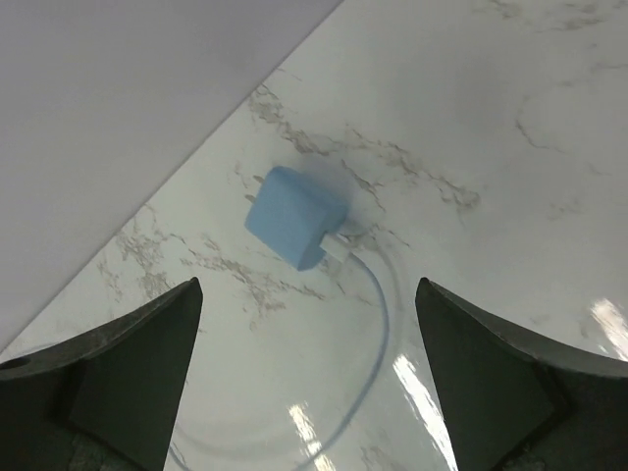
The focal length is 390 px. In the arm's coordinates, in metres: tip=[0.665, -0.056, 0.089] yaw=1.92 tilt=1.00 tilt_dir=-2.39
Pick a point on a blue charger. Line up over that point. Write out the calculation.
Blue charger: pixel (292, 229)
Going straight down, the gripper lands at: (374, 276)
Error right in the image ≈ -0.032 m
Error up in the image ≈ 0.026 m
Image right, in the arm's axes = (cos(yaw), sin(yaw)) = (cos(1.92), sin(1.92)) = (-0.342, 0.940)
Image up, in the arm's axes = (-sin(yaw), cos(yaw)) = (-0.940, -0.342)
Move = error right × image right + error up × image up = -0.032 × (-0.342, 0.940) + 0.026 × (-0.940, -0.342) = (-0.013, -0.039) m
Target = tip + move = (0.665, -0.056) + (-0.013, -0.039) = (0.652, -0.095) m
Length of the move = √((-0.013)² + (-0.039)²) = 0.041 m
Lined up before moving (within 0.02 m)? 0.041 ≥ 0.02, so no
